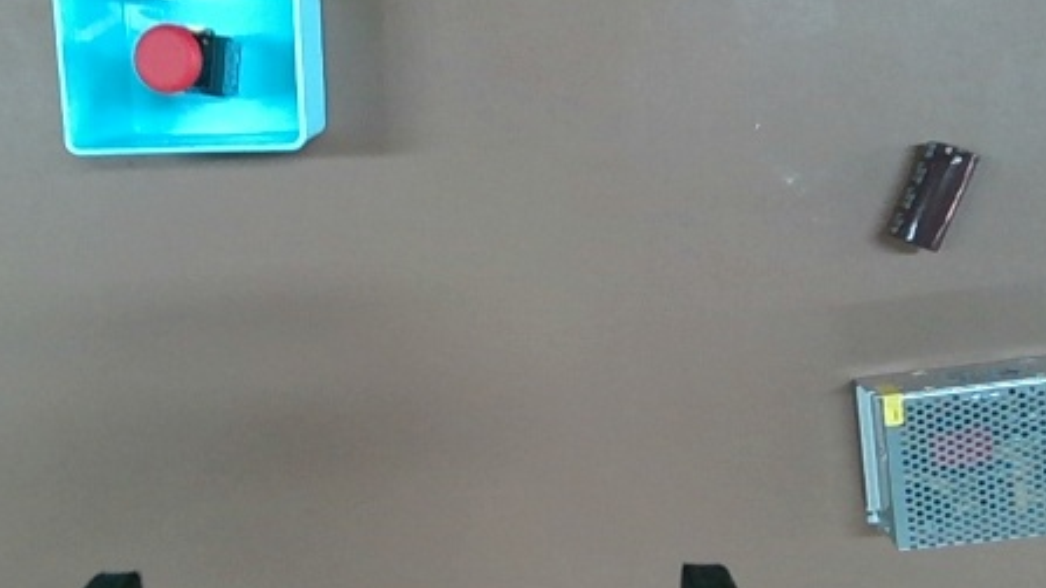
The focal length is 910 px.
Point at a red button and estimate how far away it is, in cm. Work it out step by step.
Pixel: (169, 55)
Edges: (169, 24), (169, 92)
Apparent size = 92 - 24 = 68 px
Physical size ≈ 3.7 cm
Distance from the camera = focal length × physical size / apparent size = 910 × 3.7 / 68 = 49.5 cm
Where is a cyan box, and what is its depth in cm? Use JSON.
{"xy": [258, 1], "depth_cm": 56.9}
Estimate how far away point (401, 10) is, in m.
0.56
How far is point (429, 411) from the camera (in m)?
0.60
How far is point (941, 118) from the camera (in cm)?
54.1
